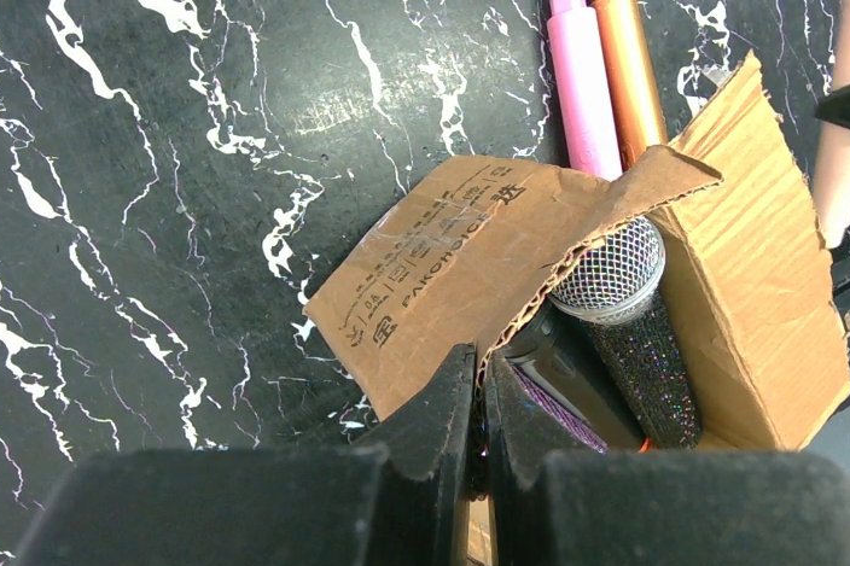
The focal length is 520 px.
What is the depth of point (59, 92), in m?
0.275
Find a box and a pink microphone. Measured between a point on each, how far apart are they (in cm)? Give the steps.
Box: at (447, 276), depth ≈ 18.1 cm
Pink microphone: at (582, 79), depth ≈ 33.9 cm
Difference across the image ≈ 15.5 cm
Depth difference = 33.9 − 18.1 = 15.8 cm
Distance = √(difference across the image² + depth difference²) = √(15.5² + 15.8²) = 22.1 cm
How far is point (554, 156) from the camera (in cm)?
37.2
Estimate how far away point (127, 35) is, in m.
0.280
